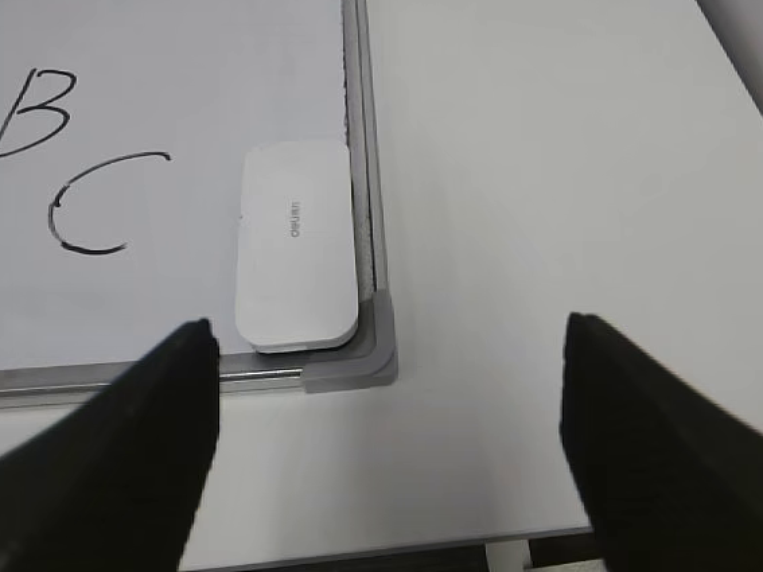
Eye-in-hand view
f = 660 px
Fingertips to the eraser at pixel 295,245: how far? Use centimeters.
Answer: 23 centimetres
